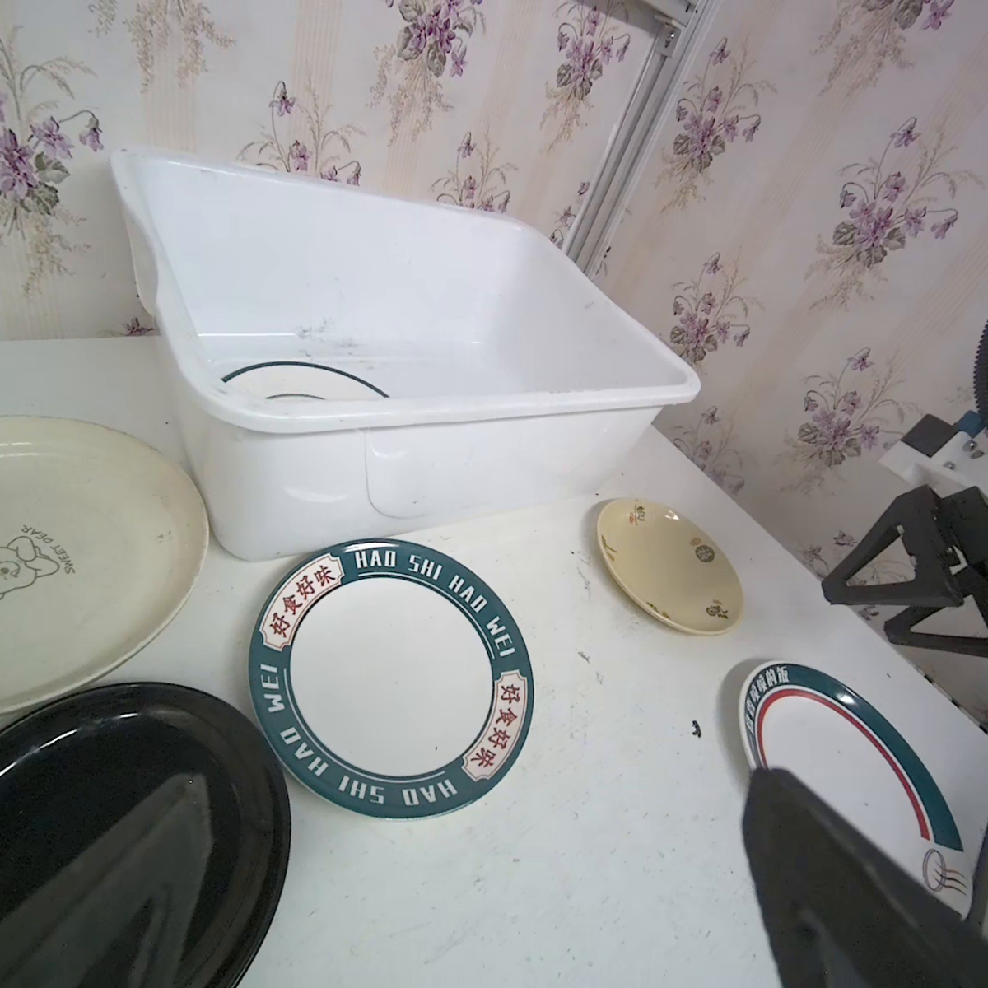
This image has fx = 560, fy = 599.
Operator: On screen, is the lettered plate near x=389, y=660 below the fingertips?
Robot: No.
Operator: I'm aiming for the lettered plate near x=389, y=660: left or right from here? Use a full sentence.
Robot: With the gripper as reference, the lettered plate near x=389, y=660 sits to the left.
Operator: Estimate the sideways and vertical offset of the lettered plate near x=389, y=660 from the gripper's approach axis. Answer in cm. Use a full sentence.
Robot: In the end effector's frame, pointing the fingers straight at the lettered plate near x=389, y=660 calls for a shift of 5.6 cm to the left and 17.0 cm down.
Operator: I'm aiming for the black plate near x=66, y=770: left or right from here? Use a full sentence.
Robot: With the gripper as reference, the black plate near x=66, y=770 sits to the left.
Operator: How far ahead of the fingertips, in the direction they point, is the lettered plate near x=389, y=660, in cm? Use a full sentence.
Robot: Depth-wise, along the approach, the lettered plate near x=389, y=660 lies in front of the fingers by 21.6 cm.
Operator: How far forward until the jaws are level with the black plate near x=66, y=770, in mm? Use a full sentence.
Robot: To be level with the black plate near x=66, y=770, the gripper must still advance 117 mm.
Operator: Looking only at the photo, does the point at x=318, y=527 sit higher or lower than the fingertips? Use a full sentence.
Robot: In the photo, the point at x=318, y=527 appears higher than the fingertips.
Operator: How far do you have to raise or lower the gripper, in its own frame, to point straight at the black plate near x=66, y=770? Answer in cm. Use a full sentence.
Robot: The up/down offset of the black plate near x=66, y=770 from the tool axis, in the gripper's own frame, is 13.9 cm down.
